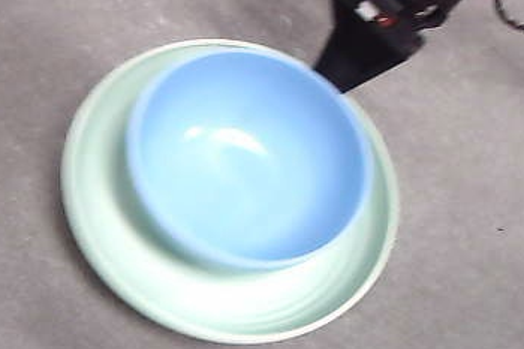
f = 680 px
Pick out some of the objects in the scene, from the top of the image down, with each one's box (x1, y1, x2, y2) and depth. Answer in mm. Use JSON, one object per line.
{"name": "light green plate", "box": [61, 40, 398, 343], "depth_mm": 404}
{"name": "blue bowl", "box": [126, 49, 373, 270], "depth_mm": 466}

